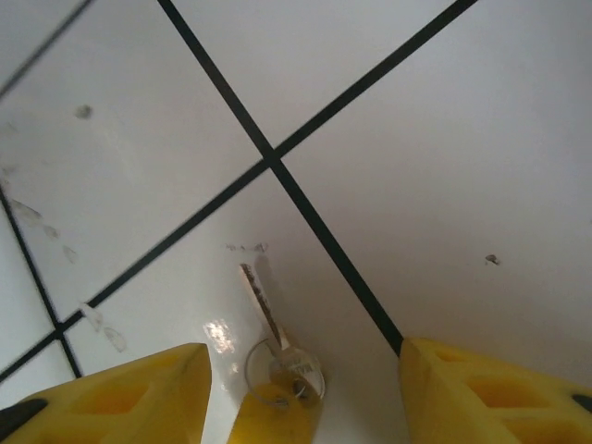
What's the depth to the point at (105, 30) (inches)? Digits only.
5.4
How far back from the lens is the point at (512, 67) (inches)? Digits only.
3.6
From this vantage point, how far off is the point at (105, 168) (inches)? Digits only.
5.1
